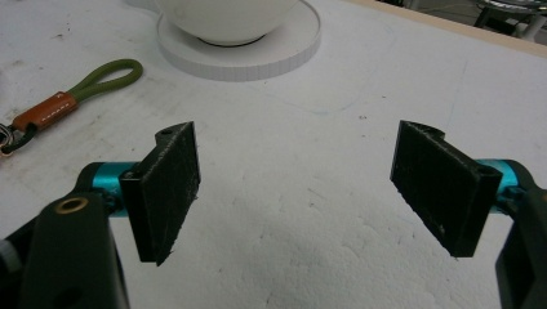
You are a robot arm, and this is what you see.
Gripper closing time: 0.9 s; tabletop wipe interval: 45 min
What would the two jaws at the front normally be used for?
Gripping and picking things up
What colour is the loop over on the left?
Olive green
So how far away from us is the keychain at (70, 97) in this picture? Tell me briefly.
0.212 metres or so.
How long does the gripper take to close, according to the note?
0.9 s
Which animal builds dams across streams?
The beaver
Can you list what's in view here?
A green cord loop with a brown leather piece, a rounded white object on a round white base, and two black gripper jaws over a white tabletop.
